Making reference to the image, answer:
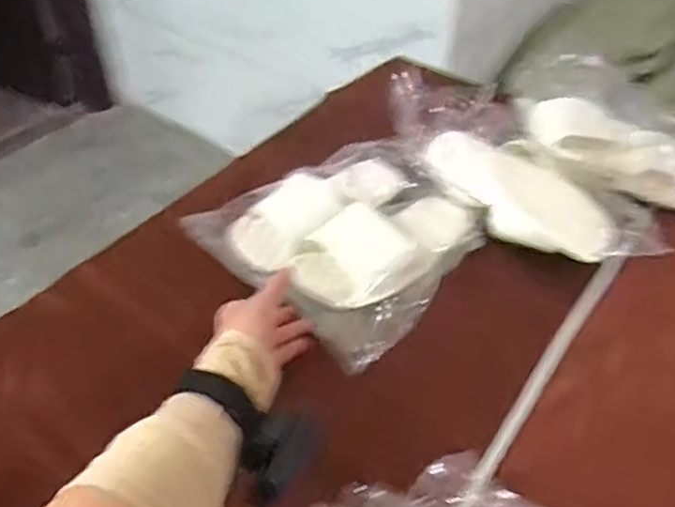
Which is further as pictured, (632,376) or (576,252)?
(576,252)

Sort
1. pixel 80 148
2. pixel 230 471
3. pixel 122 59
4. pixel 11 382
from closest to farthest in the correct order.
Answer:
pixel 230 471 → pixel 11 382 → pixel 80 148 → pixel 122 59

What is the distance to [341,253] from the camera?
2.121 ft

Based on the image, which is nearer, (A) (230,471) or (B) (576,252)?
(A) (230,471)

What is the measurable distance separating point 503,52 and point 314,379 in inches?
49.79

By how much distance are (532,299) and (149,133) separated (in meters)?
1.59

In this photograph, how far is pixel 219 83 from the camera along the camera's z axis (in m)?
2.48

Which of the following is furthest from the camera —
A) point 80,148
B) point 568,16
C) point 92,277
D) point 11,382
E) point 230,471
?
point 80,148

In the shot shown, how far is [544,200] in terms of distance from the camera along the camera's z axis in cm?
70.1

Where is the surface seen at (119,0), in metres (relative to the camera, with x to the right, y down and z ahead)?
(-0.758, -0.879, 2.134)

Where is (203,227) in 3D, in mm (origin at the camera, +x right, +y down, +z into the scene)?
(-151, -29, 695)

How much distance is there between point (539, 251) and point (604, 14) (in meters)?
1.21

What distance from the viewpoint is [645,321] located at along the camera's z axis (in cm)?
64.9

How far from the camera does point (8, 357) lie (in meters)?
0.59

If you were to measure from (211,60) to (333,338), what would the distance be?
2117 mm

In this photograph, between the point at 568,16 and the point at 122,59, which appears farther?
the point at 122,59

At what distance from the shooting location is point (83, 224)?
182.6 cm

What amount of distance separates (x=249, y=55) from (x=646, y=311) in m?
2.10

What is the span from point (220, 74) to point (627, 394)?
2.20 m

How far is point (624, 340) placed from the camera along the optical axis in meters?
0.63

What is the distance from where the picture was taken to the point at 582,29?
162.8 cm

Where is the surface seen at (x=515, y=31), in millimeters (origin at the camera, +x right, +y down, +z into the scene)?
(451, -563, 1555)

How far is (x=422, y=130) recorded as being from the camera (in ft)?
2.44
